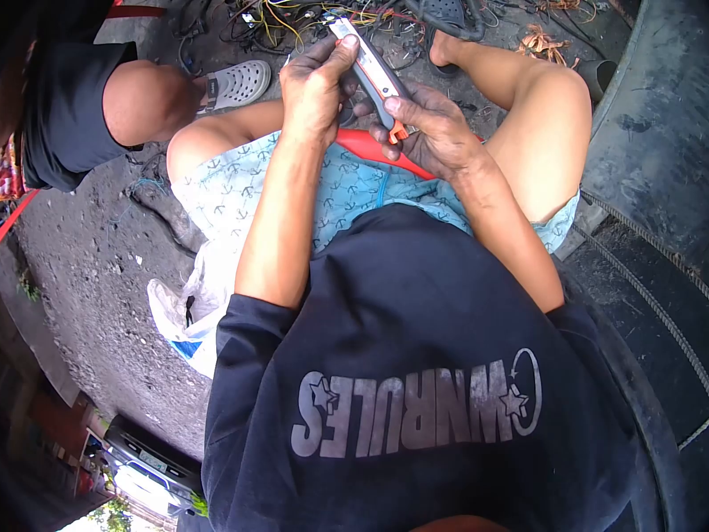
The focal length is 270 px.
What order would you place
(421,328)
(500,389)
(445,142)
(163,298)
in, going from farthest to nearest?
(163,298) > (421,328) > (445,142) > (500,389)

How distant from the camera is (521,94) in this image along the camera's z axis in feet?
0.817

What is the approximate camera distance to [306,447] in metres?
0.178

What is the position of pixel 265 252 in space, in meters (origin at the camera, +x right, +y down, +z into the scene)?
(-0.089, -0.014, 0.262)

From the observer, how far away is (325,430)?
7.59 inches

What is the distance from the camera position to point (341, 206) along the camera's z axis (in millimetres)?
334

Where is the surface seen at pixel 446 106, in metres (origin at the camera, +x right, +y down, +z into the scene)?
(0.082, -0.148, 0.211)

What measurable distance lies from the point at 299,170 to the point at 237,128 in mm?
161

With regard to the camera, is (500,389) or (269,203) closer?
(500,389)

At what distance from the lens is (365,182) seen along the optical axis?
34.8cm

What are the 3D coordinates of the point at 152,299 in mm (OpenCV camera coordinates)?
(-662, 106, 708)

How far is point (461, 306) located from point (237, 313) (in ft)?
0.747

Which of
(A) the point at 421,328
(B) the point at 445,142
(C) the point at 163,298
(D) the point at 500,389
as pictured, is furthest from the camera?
(C) the point at 163,298

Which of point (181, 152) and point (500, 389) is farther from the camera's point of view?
point (181, 152)

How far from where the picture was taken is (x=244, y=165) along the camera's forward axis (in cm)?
27.9

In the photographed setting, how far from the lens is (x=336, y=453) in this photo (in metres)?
0.180

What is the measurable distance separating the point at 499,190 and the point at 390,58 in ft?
1.940

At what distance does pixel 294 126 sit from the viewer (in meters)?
0.216

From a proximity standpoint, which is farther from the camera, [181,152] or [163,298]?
[163,298]

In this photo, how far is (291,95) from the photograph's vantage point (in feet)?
0.671

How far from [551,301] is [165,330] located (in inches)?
37.99

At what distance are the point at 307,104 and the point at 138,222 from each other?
1148 mm

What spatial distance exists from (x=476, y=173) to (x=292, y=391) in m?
0.257
